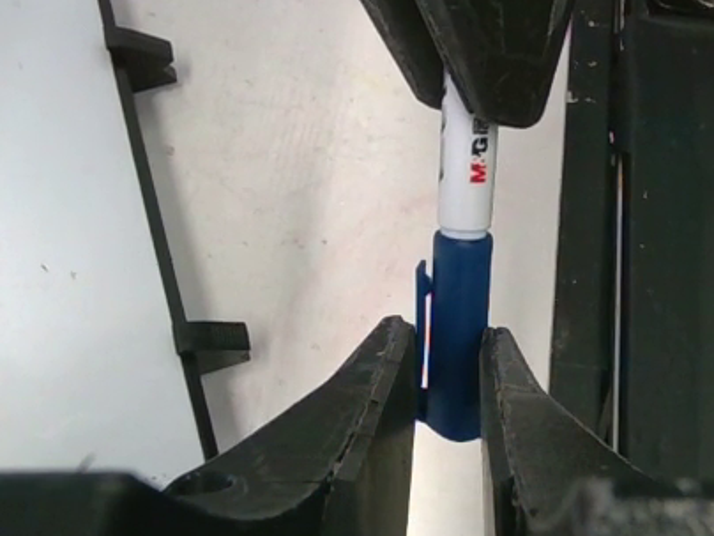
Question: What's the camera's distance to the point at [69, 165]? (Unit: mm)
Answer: 330 millimetres.

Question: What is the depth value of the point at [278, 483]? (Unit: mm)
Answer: 75 millimetres.

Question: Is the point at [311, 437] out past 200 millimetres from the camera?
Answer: No.

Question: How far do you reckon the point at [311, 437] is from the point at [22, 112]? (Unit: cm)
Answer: 28.7 centimetres.

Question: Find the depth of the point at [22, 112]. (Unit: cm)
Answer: 33.3 centimetres.

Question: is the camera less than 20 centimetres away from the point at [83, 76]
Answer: No.

